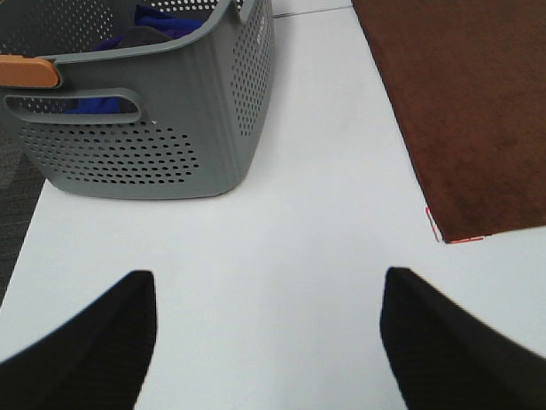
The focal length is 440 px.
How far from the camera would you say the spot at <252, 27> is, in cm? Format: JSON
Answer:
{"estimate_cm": 42}
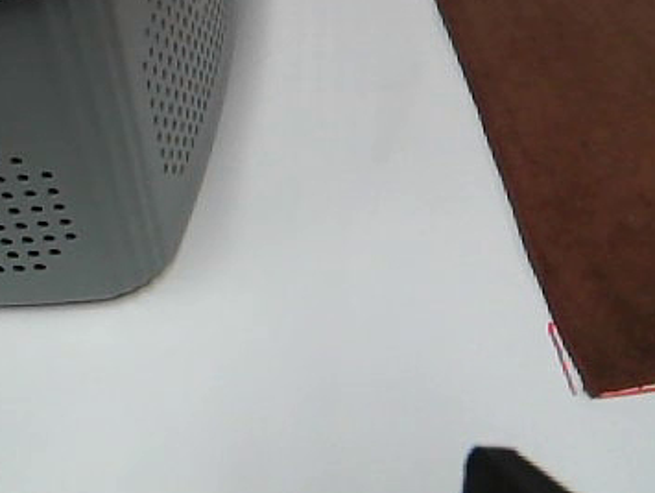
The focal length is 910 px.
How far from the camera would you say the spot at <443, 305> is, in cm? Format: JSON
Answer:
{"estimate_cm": 45}
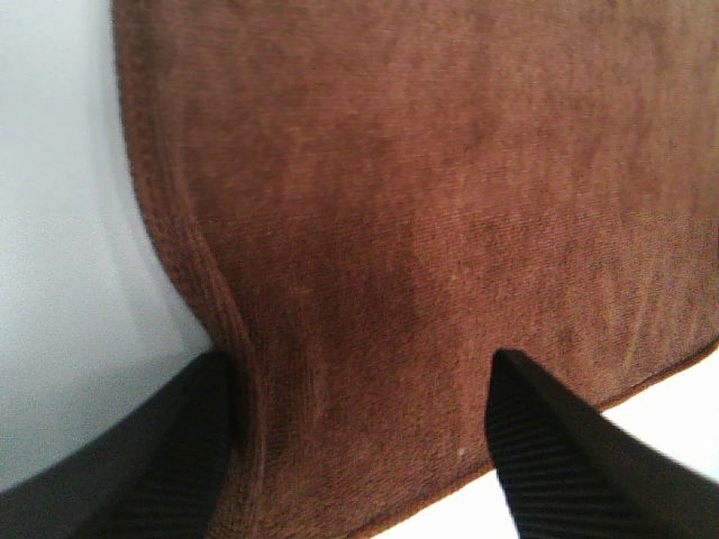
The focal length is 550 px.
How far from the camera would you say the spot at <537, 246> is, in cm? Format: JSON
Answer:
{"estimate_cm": 18}
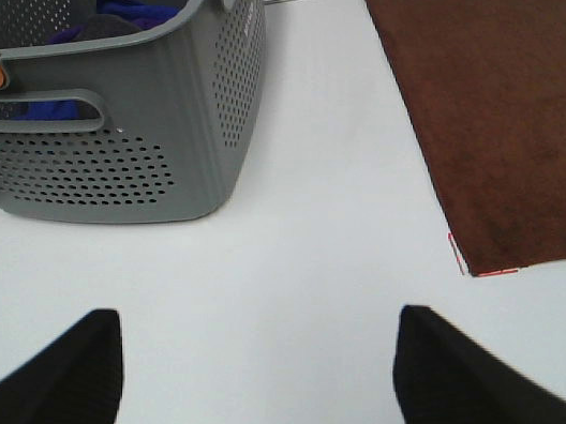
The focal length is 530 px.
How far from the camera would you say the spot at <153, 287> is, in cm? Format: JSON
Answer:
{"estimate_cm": 42}
